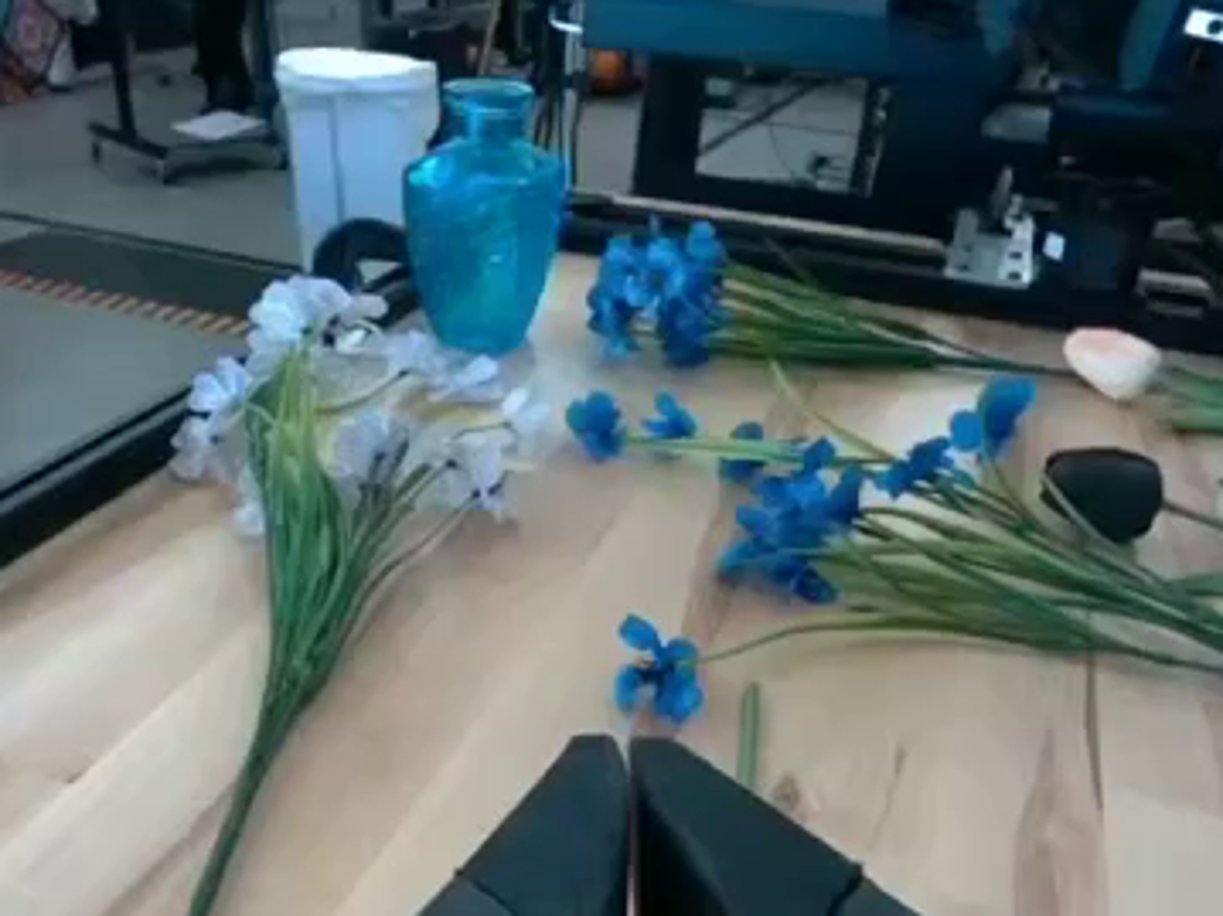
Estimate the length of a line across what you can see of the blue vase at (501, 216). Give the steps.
Physical span ≈ 7.8 cm
Edge pixels: (407, 216), (560, 216)
Apparent span = 560 − 407 = 153 px
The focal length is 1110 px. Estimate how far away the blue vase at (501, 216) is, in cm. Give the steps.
Depth = focal length × physical span / apparent span = 1110 × 7.8 / 153 = 56.6 cm
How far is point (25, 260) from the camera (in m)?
3.421
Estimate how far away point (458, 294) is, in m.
0.567
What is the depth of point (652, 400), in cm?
54.8
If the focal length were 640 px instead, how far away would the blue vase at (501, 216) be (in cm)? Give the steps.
Depth = focal length × physical span / apparent span = 640 × 7.8 / 153 = 32.6 cm
